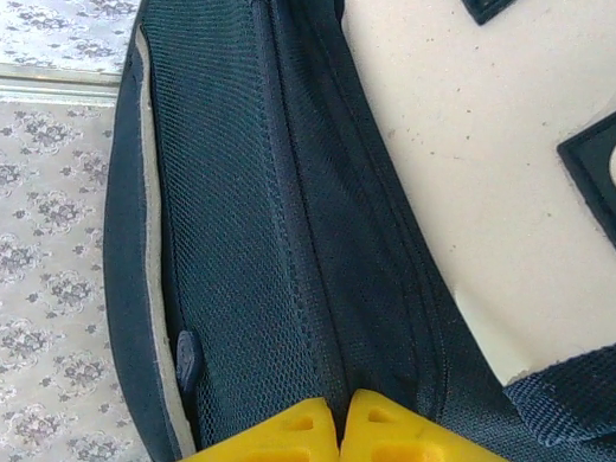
Compared with the surface at x=122, y=58, is the surface at x=361, y=400 closer to the camera? (yes/no) Answer: Yes
How far from the camera would you say the surface at x=14, y=44 is? In inches, please. Leave out the unit. Answer: 23.7
Estimate the camera's range to the surface at x=33, y=161. In inches, please. Leave out the unit. Answer: 26.5
How far back from the lens is the surface at x=333, y=418? In inches, please. Leave out the unit. Answer: 3.2
Is the surface at x=30, y=148 more than 12 inches from where the picture was taken? (yes/no) Answer: Yes
For this image, determine the depth of the surface at x=100, y=169. In inches, please. Leave out the unit. Answer: 28.3
I'm wondering how far the surface at x=33, y=161 is from the surface at x=100, y=169. In inches, please. Leave out the unit. Answer: 3.4
